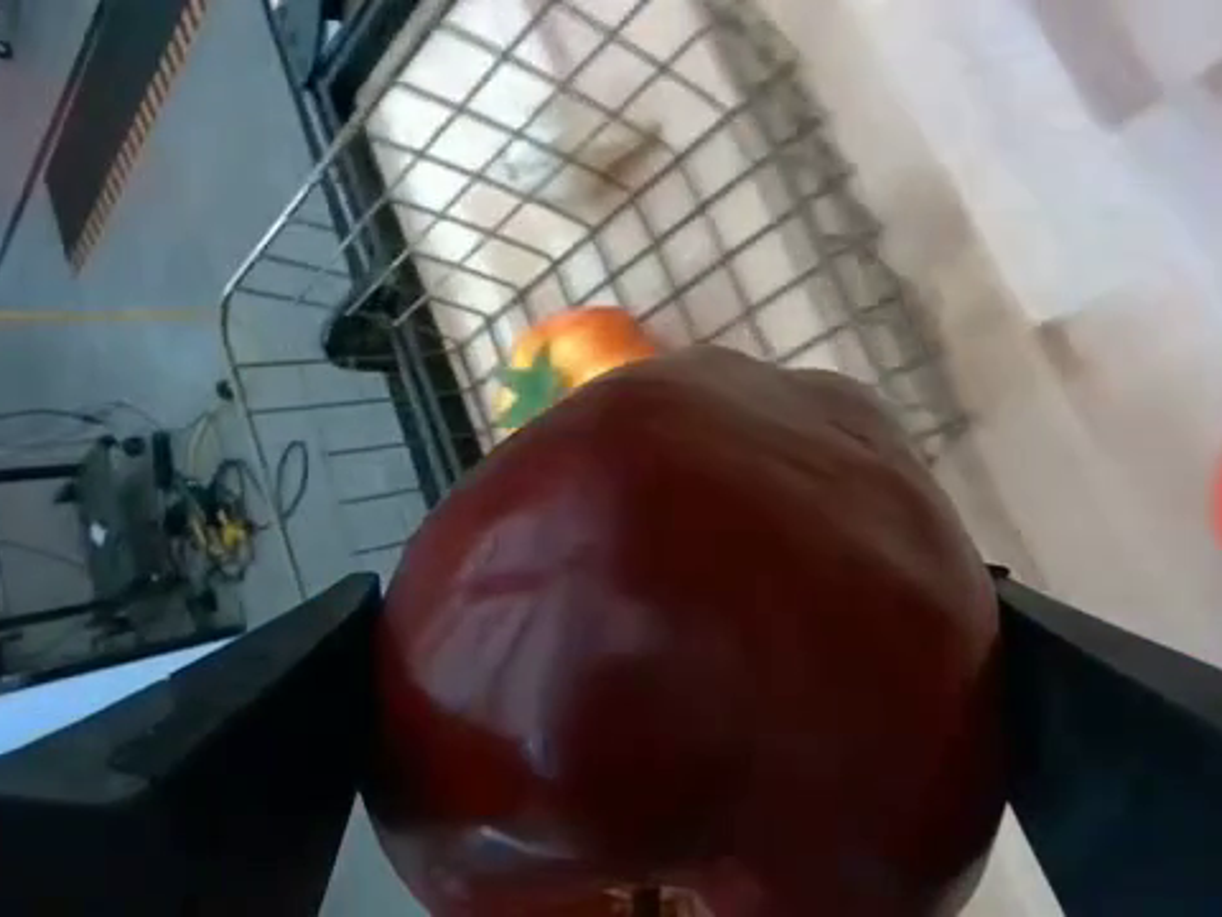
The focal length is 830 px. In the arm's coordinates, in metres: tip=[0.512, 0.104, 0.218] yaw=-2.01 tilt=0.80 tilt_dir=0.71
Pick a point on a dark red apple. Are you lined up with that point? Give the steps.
Dark red apple: pixel (686, 612)
Where the gripper would land if it went straight down: (676, 609)
Gap right in the image ≈ 0.022 m
Gap up in the image ≈ 0.008 m
Image right, in the arm's axes = (cos(yaw), sin(yaw)) = (cos(-2.01), sin(-2.01)) = (-0.425, -0.905)
Image up, in the arm's axes = (-sin(yaw), cos(yaw)) = (0.905, -0.425)
Move = gap right × image right + gap up × image up = 0.022 × (-0.425, -0.905) + 0.008 × (0.905, -0.425) = (-0.002, -0.023) m
Target = tip + move = (0.512, 0.104) + (-0.002, -0.023) = (0.510, 0.081) m
Distance to move = √((-0.002)² + (-0.023)²) = 0.023 m
Lined up (within 0.02 m)? 0.023 ≥ 0.02, so no
